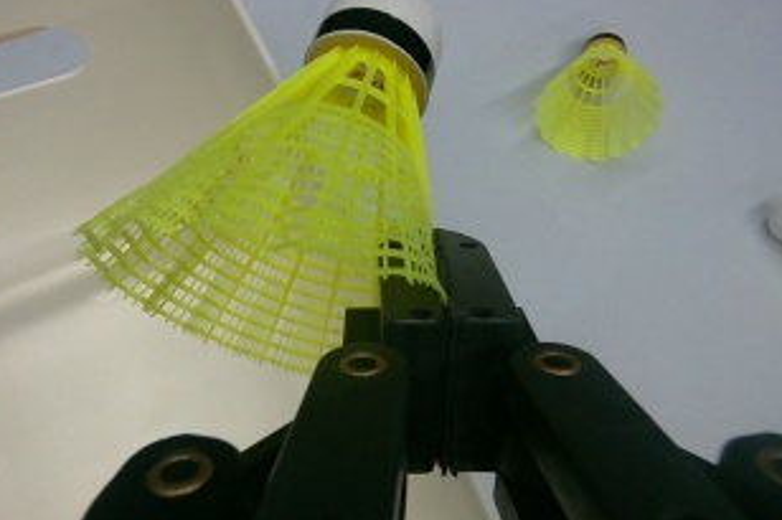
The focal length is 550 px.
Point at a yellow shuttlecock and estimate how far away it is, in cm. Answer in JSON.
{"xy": [600, 102], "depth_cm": 31.8}
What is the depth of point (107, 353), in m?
0.26
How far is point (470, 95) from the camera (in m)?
0.33
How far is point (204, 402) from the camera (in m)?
0.26
